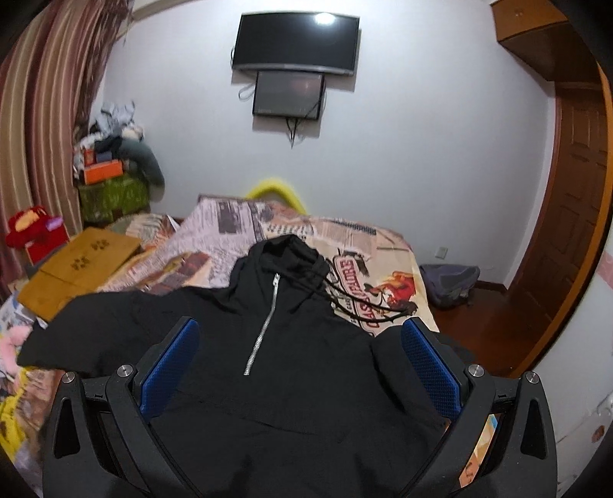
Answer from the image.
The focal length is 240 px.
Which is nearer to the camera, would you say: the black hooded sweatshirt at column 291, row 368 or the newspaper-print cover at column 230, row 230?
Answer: The closer one is the black hooded sweatshirt.
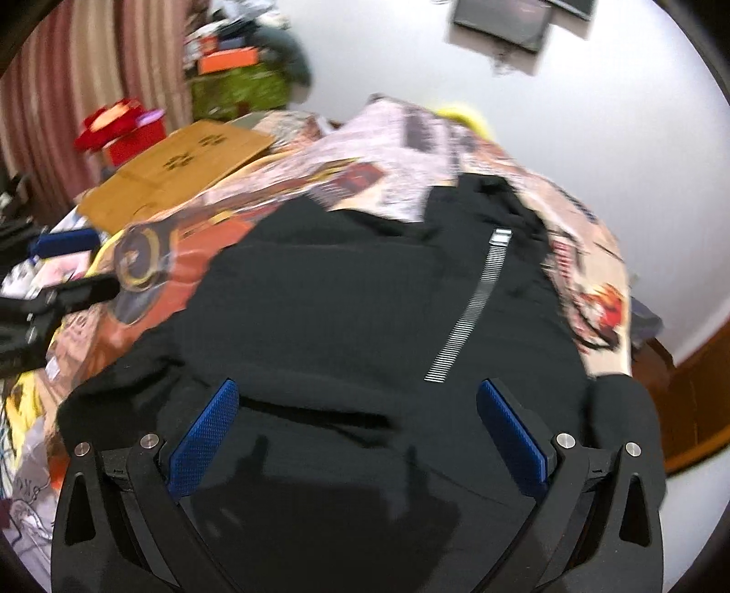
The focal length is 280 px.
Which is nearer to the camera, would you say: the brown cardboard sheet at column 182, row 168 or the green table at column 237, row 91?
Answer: The closer one is the brown cardboard sheet.
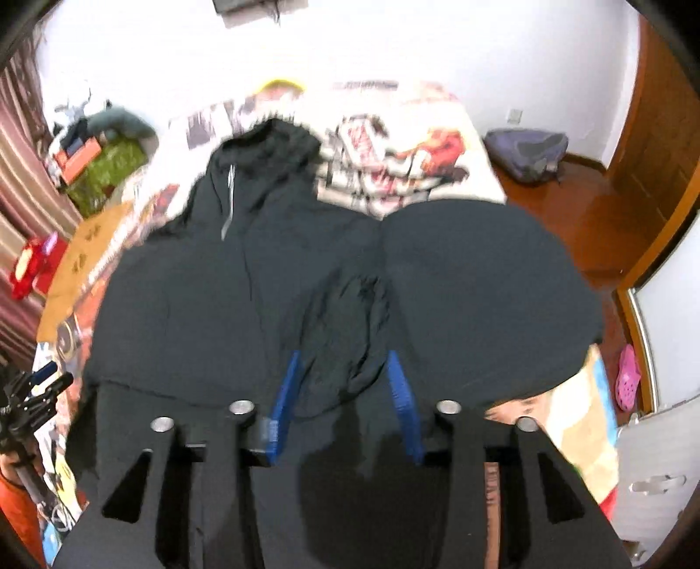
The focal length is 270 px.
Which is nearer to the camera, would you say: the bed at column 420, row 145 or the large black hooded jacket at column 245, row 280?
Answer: The closer one is the large black hooded jacket.
